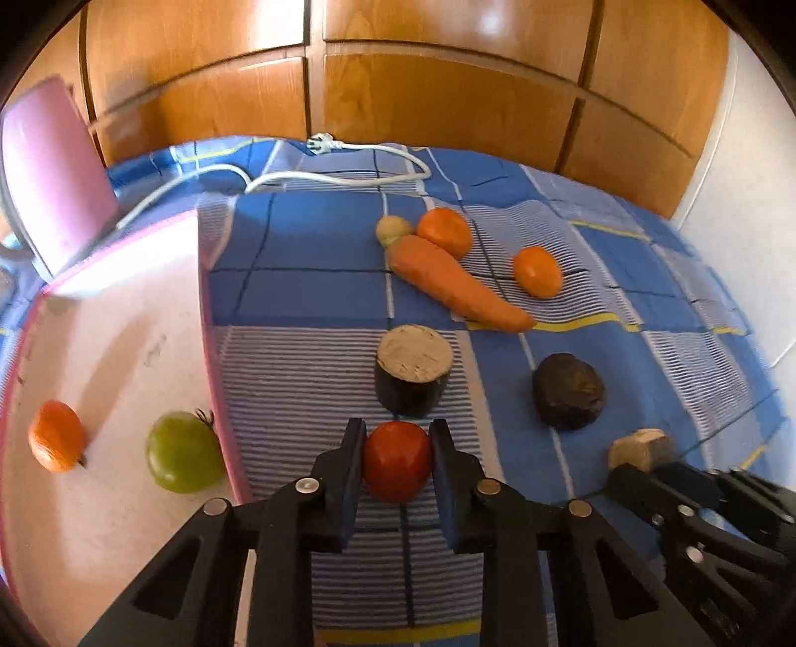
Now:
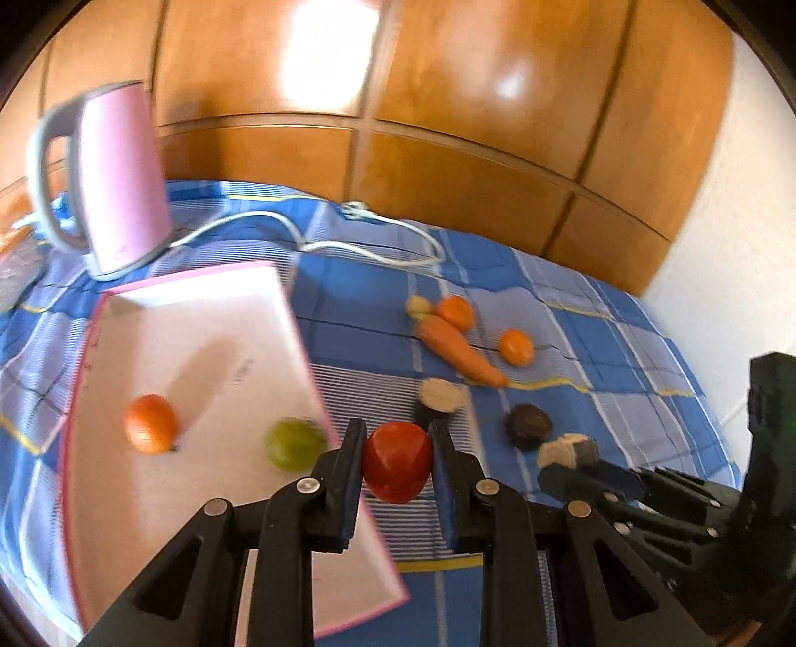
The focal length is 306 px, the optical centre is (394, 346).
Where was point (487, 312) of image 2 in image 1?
[492, 230]
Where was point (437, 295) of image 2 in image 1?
[420, 214]
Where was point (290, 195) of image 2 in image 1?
[243, 142]
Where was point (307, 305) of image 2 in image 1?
[246, 253]
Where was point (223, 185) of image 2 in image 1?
[173, 152]
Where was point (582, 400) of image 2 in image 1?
[633, 343]
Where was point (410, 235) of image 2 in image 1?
[386, 157]
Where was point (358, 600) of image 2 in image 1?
out of view
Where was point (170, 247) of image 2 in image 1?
[115, 227]
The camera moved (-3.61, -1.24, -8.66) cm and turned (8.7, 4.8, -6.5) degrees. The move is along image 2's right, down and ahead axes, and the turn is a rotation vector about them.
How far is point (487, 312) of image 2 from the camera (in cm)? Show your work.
Same point in image 1: (492, 230)
Lens distortion: too large to triangulate
Estimated depth ≈ 34.7 cm
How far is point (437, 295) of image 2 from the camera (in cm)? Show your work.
Same point in image 1: (420, 214)
Lens distortion: too large to triangulate
Estimated depth ≈ 33.5 cm
